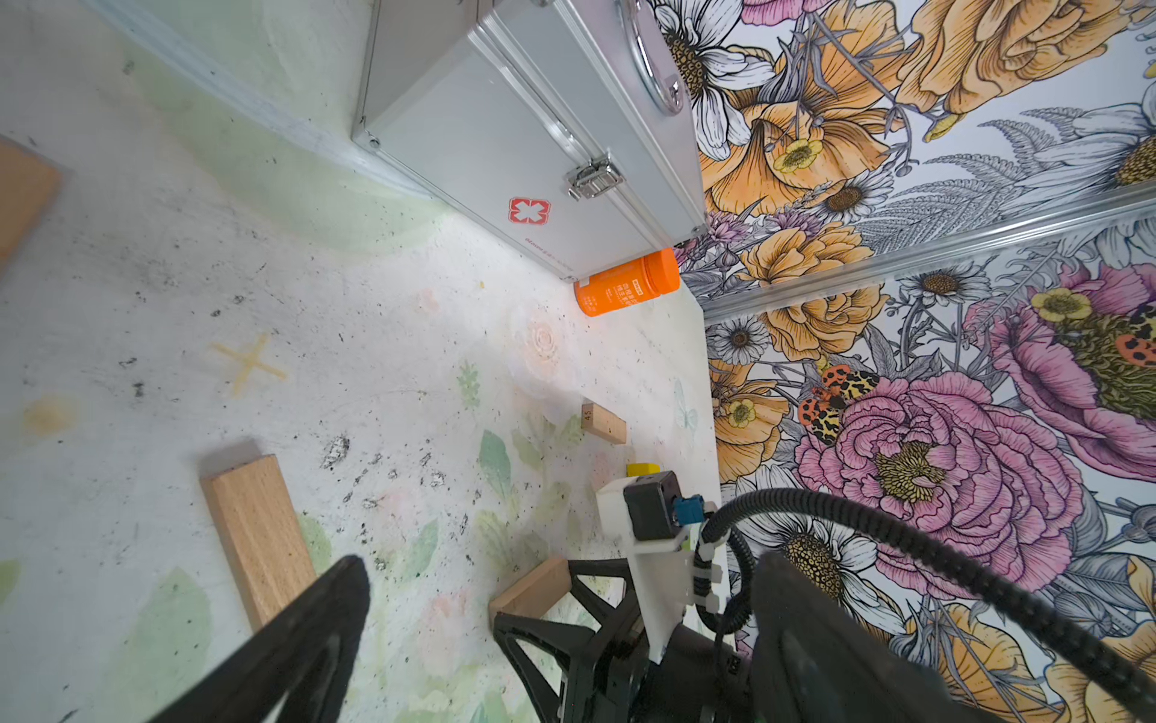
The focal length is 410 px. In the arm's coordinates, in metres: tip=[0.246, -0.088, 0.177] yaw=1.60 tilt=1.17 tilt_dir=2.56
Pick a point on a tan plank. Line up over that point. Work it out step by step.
Tan plank: at (250, 505)
Where the gripper would land: (271, 557)
Offset right in the picture ≈ -0.012 m
Offset up in the picture ≈ 0.019 m
Picture right, in the arm's axes = (cos(yaw), sin(yaw)) = (cos(1.60), sin(1.60)) = (-0.029, 1.000)
Picture up, in the arm's axes = (-sin(yaw), cos(yaw)) = (-1.000, -0.029)
Move = offset right × picture right + offset up × picture up = -0.012 × (-0.029, 1.000) + 0.019 × (-1.000, -0.029) = (-0.019, -0.013) m
Goal = tip + move = (0.246, -0.088) + (-0.019, -0.013) = (0.227, -0.101) m
Length of the move = √((-0.019)² + (-0.013)²) = 0.023 m
Lined up before moving (within 0.02 m)? 0.023 ≥ 0.02, so no
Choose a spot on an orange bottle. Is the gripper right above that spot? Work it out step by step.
Orange bottle: at (636, 282)
Where the gripper would land: (271, 557)
Offset right in the picture ≈ 0.264 m
Offset up in the picture ≈ 0.234 m
Picture right, in the arm's axes = (cos(yaw), sin(yaw)) = (cos(1.60), sin(1.60)) = (-0.029, 1.000)
Picture up, in the arm's axes = (-sin(yaw), cos(yaw)) = (-1.000, -0.029)
Move = offset right × picture right + offset up × picture up = 0.264 × (-0.029, 1.000) + 0.234 × (-1.000, -0.029) = (-0.242, 0.257) m
Goal = tip + move = (0.246, -0.088) + (-0.242, 0.257) = (0.004, 0.169) m
Length of the move = √((-0.242)² + 0.257²) = 0.353 m
Lined up (within 0.02 m)? 0.353 ≥ 0.02, so no
